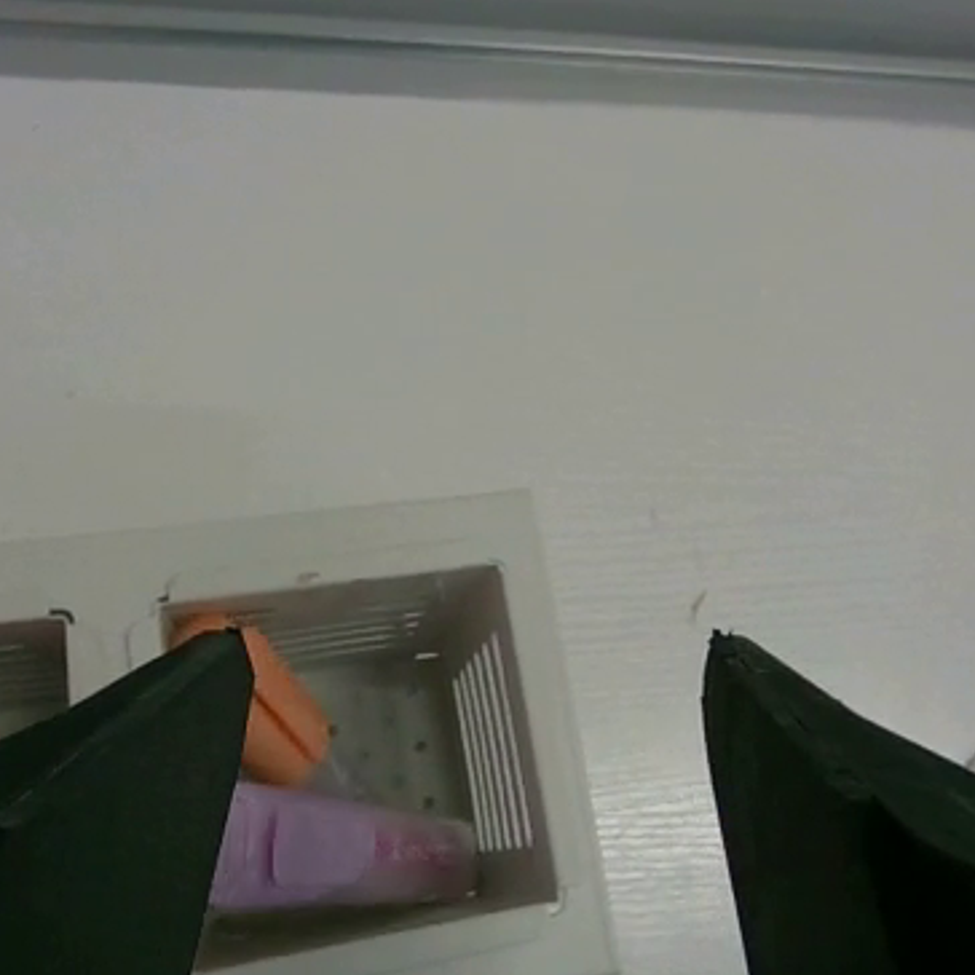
Operator check: the white perforated bin at (411, 609) left or right of TCP?

left

how far do I still have to push forward to be even with the white perforated bin at (411, 609)

0.074 m

